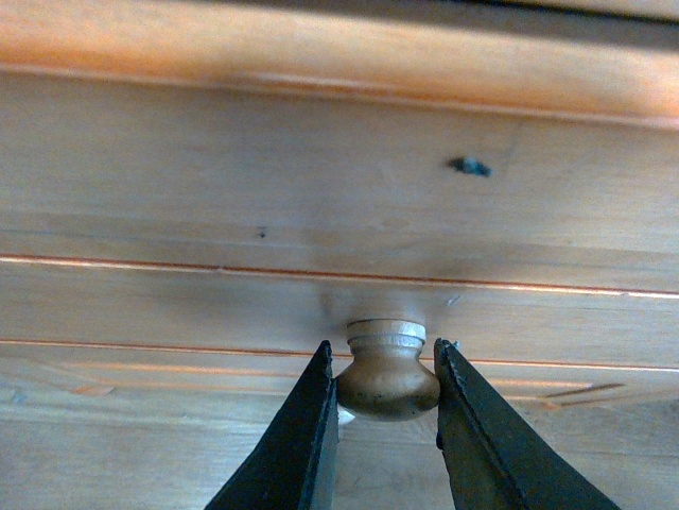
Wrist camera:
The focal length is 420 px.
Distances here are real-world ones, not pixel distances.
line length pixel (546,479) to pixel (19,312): 0.105 m
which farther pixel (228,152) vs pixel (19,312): pixel (19,312)
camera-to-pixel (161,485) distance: 0.366 m
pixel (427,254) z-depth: 0.064 m
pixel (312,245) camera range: 0.063 m
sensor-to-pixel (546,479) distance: 0.060 m
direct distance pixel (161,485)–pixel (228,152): 0.406 m
